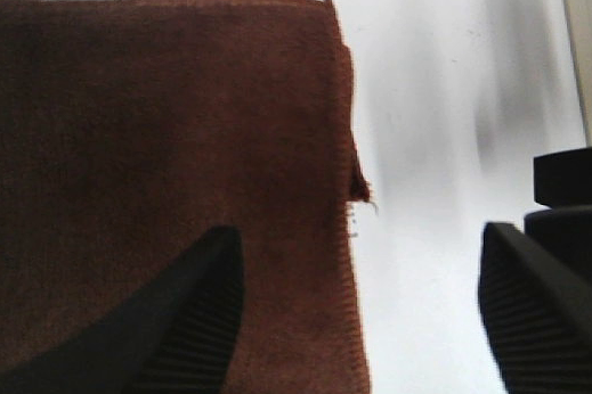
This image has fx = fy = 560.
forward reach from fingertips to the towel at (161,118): 47 mm
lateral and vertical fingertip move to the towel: left 54 mm; up 16 mm
